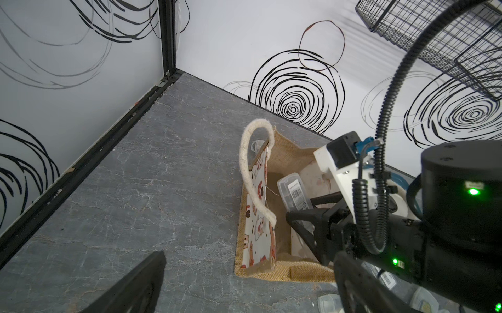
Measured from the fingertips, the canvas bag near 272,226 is 0.126 m away.
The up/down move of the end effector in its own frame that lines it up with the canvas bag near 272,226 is 0.079 m down.
